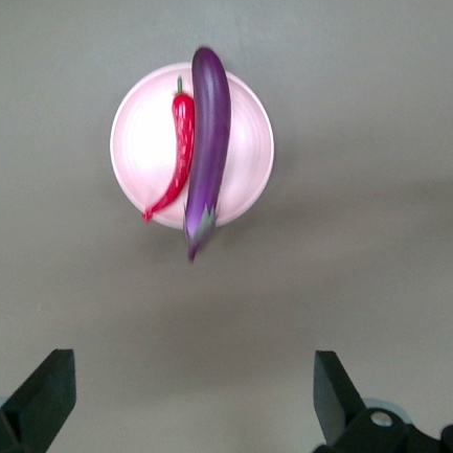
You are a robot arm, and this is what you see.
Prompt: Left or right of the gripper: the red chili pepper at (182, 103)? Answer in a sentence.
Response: From the hand's current position, the red chili pepper at (182, 103) is to the left.

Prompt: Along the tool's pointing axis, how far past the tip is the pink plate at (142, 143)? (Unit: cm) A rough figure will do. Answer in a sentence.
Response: The remaining forward travel before the fingers are even with the pink plate at (142, 143) is 35 cm.

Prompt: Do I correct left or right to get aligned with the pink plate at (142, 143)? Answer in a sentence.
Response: To reach the pink plate at (142, 143), the hand has to go left.

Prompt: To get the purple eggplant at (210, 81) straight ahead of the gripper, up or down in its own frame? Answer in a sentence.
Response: To aim directly at the purple eggplant at (210, 81), the end effector must shift, in its own frame, up.

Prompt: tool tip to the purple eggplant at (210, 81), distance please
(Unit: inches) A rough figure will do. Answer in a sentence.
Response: The separation between the fingertips and the purple eggplant at (210, 81) measures 13 in.

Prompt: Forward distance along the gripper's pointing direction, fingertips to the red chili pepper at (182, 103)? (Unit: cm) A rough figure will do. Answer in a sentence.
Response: Looking down the gripper's axis, the fingertips are behind the red chili pepper at (182, 103) by 32 cm.

